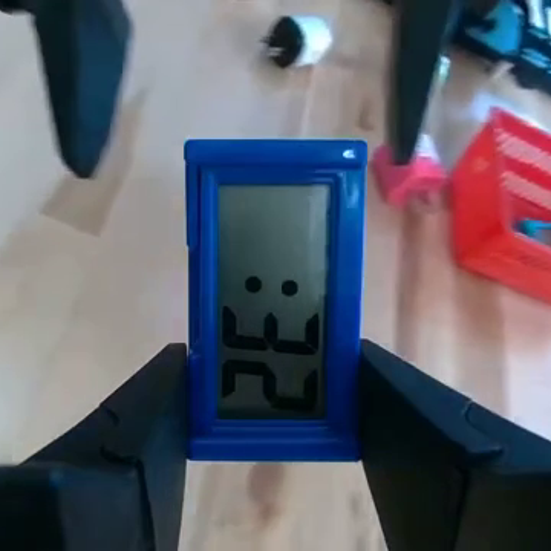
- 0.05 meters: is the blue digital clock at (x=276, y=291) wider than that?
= No.
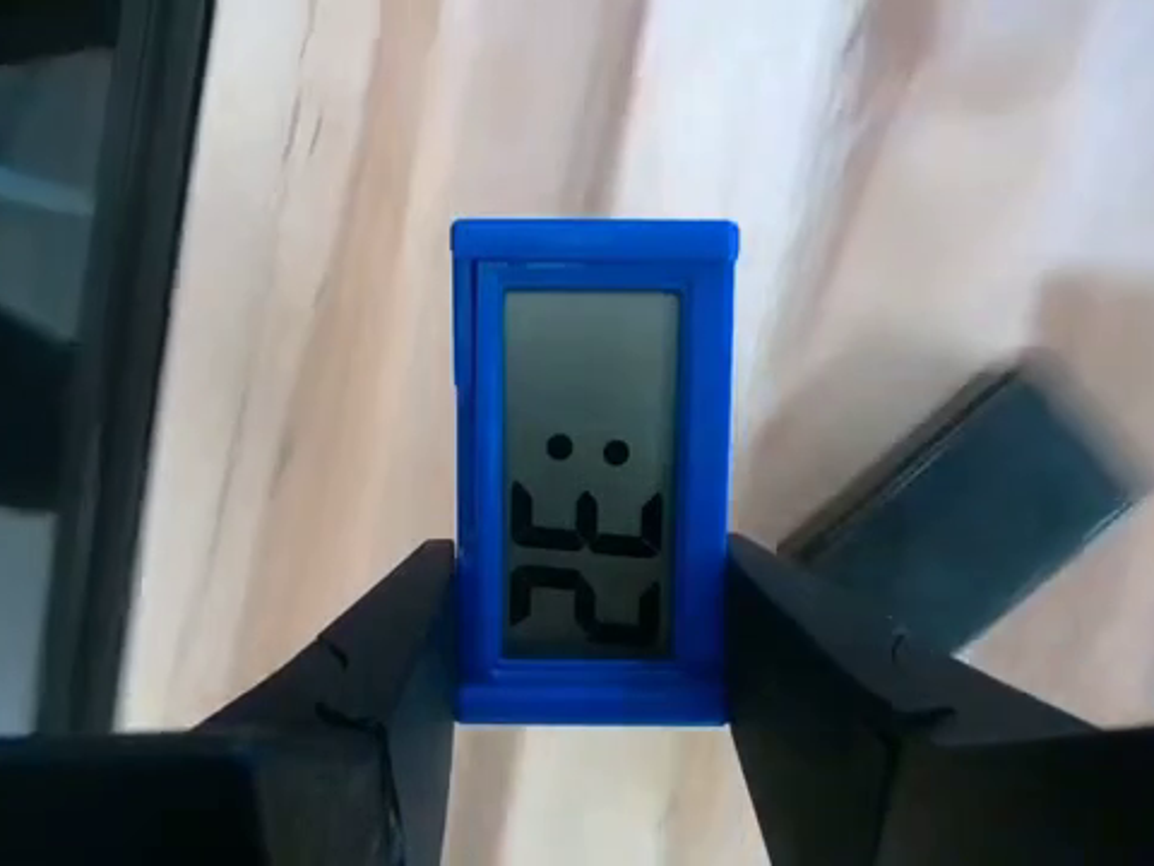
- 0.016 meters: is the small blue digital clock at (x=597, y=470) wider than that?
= Yes.
